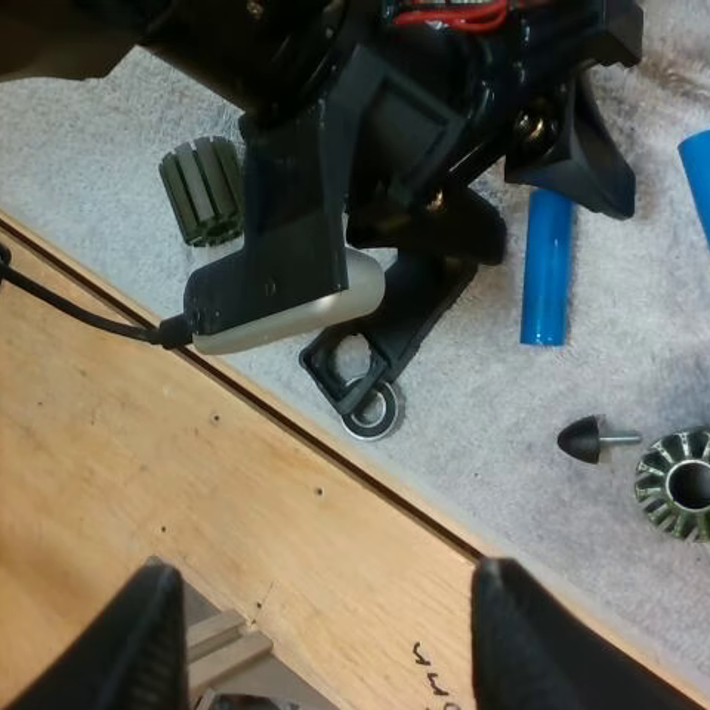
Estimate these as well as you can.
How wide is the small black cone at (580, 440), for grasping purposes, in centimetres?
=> Roughly 1.6 centimetres.
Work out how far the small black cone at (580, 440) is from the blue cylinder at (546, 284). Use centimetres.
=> Straight line: 6.5 centimetres.
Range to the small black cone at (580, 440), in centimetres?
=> The depth is 36.7 centimetres.
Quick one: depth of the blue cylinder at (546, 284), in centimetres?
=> 37.5 centimetres.
